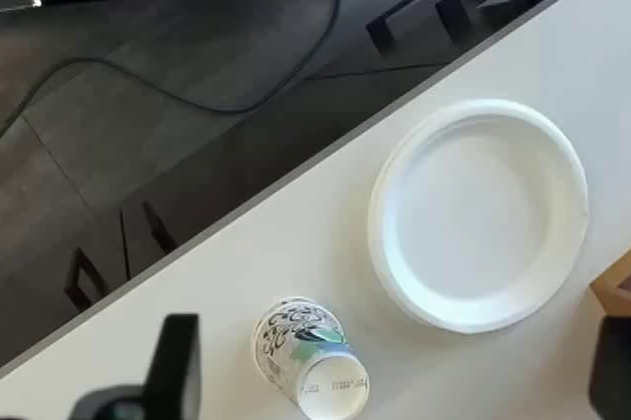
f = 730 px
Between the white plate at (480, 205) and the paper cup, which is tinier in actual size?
The paper cup.
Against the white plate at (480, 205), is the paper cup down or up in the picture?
Down.
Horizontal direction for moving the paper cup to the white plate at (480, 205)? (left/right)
Right.
